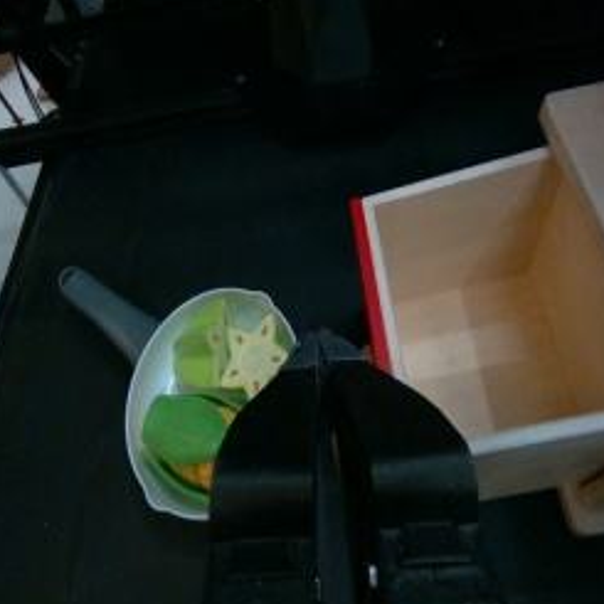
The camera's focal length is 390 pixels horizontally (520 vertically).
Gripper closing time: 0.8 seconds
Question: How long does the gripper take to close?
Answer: 0.8 seconds

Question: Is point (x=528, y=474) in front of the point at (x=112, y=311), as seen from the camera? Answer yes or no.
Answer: Yes.

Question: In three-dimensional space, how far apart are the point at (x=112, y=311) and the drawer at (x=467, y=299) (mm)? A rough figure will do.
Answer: Roughly 261 millimetres.

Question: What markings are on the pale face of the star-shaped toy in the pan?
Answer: Small red seed-like marks

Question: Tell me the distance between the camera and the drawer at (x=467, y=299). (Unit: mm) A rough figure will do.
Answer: Roughly 274 millimetres.

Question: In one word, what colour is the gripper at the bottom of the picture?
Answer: Black

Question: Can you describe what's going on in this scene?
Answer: A black gripper is held over a dark surface. To its left is a small pan holding toy food, including a star-shaped piece and something yellow with green around it. To its right is an open, empty wooden drawer or box with a red front edge.

